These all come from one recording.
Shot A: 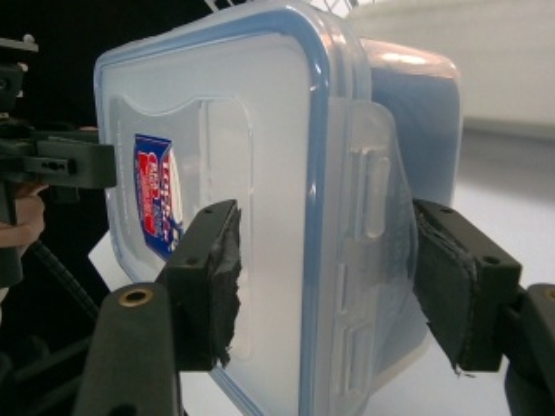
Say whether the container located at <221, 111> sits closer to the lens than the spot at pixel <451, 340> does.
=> No
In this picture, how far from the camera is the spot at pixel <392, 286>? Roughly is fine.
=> Approx. 106 mm
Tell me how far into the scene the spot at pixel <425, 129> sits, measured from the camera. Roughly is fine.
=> Approx. 119 mm
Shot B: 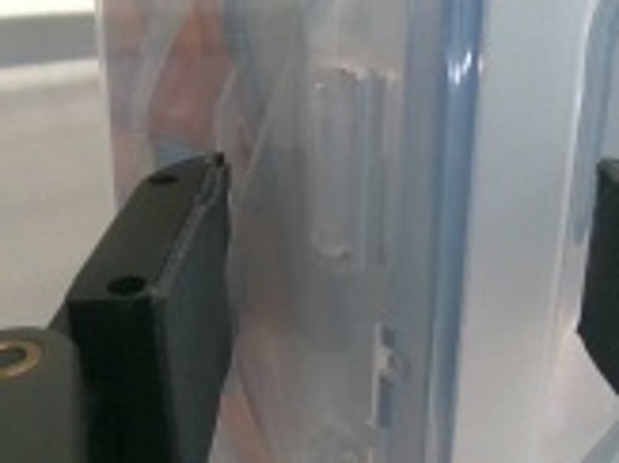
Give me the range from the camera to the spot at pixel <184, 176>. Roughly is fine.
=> Approx. 107 mm
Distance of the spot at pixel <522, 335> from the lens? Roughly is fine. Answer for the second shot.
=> Approx. 132 mm
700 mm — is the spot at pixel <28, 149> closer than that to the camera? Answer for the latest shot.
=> Yes
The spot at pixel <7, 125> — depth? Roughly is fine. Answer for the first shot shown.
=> Approx. 249 mm
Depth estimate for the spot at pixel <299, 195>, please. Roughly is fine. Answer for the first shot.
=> Approx. 92 mm
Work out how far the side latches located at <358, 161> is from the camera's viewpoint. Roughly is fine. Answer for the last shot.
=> Approx. 99 mm
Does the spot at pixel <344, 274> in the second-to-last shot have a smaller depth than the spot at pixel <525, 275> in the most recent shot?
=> Yes
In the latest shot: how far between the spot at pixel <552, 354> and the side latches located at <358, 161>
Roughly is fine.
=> Approx. 70 mm
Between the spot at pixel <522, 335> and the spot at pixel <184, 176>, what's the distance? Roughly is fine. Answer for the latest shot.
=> Approx. 61 mm
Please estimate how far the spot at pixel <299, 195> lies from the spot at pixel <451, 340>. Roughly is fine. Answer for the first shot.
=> Approx. 47 mm
